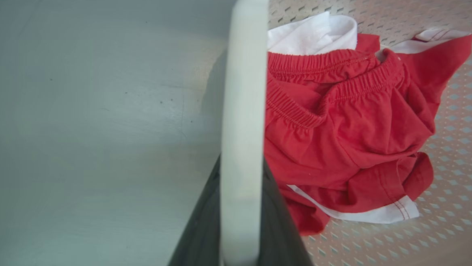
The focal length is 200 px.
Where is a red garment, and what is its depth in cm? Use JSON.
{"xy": [352, 104], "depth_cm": 17.0}
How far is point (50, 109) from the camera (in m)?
0.17
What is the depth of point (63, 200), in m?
0.19
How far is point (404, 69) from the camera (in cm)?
18.8
